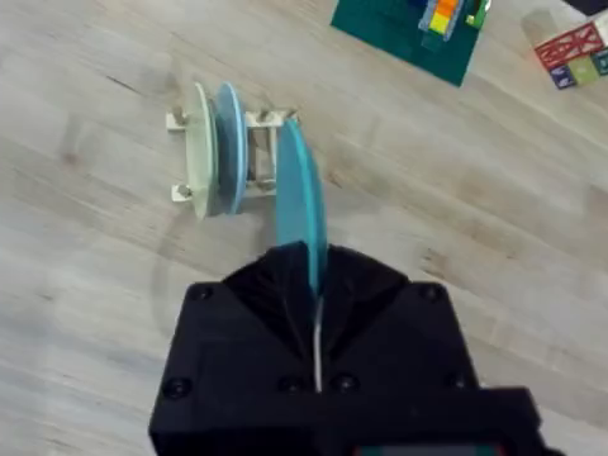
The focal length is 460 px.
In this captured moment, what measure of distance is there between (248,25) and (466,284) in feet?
1.198

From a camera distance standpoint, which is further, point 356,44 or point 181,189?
point 356,44

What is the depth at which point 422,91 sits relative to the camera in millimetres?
504

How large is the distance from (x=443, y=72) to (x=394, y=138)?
0.306 ft

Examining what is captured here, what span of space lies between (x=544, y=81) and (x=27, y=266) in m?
0.584

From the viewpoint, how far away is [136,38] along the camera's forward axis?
438 millimetres

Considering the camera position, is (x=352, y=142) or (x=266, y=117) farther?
(x=352, y=142)

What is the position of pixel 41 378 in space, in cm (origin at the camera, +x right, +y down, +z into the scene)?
(-24.5, 14.0, 43.7)

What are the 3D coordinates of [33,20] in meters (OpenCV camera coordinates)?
(-0.244, -0.187, 0.419)

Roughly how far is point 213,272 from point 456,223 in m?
0.273

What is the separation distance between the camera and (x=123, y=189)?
1.455 ft

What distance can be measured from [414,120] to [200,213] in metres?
0.258

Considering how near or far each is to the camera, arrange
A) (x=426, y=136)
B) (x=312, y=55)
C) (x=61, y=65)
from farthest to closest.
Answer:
(x=426, y=136) > (x=312, y=55) > (x=61, y=65)

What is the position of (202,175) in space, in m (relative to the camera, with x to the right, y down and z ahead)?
(-0.083, -0.043, 0.378)

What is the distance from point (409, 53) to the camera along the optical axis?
1.627 ft

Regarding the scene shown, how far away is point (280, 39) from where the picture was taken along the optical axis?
467mm

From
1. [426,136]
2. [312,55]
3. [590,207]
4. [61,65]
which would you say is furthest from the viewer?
[590,207]

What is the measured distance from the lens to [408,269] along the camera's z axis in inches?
20.14

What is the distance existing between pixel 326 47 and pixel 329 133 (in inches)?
3.50

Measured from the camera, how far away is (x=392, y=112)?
497 mm

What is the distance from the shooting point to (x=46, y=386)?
1.439 feet

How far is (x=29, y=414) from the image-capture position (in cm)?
43.7

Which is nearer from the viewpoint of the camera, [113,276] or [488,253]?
[113,276]
